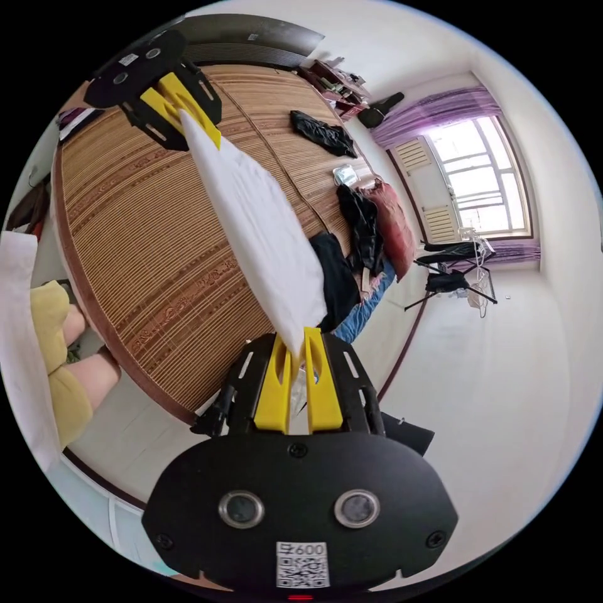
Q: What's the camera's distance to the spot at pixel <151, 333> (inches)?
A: 12.0
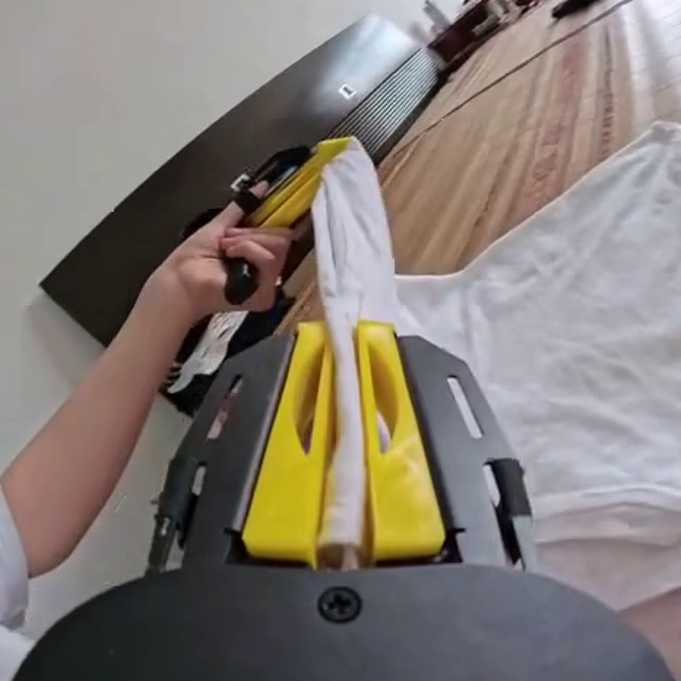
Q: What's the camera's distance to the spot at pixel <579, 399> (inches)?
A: 11.2
